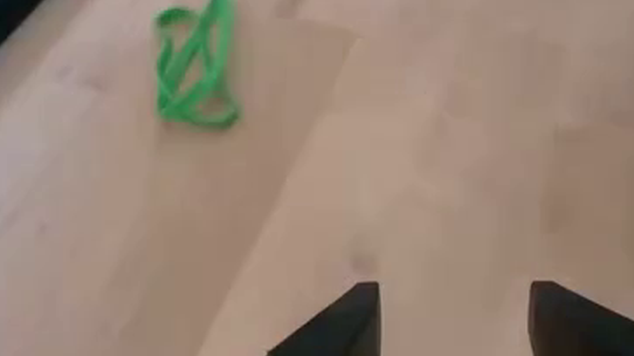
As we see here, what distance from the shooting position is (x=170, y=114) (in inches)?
9.82

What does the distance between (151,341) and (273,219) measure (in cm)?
6.0

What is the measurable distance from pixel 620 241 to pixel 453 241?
62 mm

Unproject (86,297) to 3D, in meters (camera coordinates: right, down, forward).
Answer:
(-0.080, 0.043, 0.212)

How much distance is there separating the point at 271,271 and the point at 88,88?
12.7 centimetres

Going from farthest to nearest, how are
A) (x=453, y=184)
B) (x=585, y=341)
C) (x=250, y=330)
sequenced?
(x=453, y=184)
(x=250, y=330)
(x=585, y=341)

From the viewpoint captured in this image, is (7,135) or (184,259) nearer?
(184,259)

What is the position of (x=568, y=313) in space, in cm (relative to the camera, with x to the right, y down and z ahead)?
(3.9, 2.1, 8.3)

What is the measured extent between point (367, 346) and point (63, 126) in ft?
0.697

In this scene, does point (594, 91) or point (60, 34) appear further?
point (60, 34)

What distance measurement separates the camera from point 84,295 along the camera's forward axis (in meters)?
0.212

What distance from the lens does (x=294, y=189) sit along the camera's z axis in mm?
226

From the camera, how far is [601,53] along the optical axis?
24.5 centimetres

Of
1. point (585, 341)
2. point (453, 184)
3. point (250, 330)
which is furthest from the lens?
point (453, 184)

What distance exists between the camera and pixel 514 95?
23.8cm

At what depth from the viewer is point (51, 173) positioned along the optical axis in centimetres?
24.5

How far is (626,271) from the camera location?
187 mm

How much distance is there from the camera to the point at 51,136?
25.6 centimetres

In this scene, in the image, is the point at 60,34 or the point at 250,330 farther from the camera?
the point at 60,34

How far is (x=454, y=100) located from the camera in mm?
240

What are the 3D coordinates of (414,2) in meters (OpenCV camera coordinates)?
(0.048, -0.085, 0.277)

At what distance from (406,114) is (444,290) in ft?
0.265

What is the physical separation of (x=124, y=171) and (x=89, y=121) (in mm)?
33
